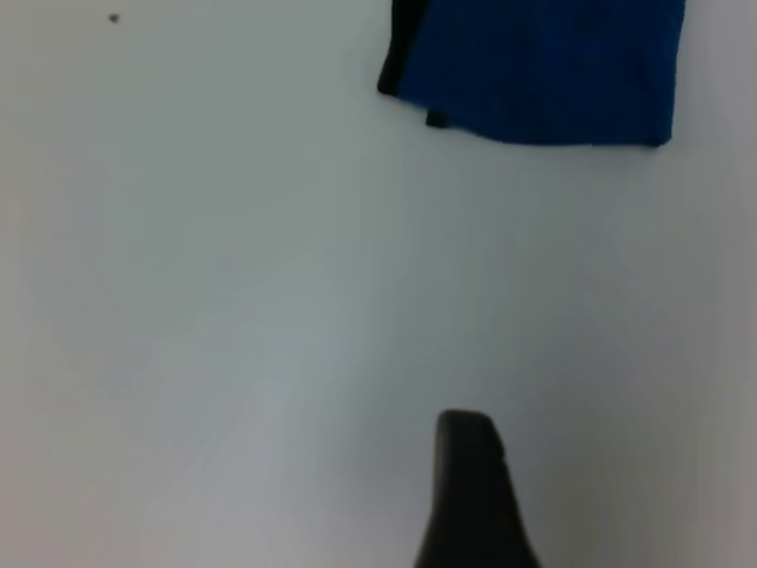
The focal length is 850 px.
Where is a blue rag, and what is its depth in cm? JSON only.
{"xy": [539, 11], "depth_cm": 34.2}
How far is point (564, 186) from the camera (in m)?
0.341
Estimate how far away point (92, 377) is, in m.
0.334
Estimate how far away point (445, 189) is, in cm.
34.2
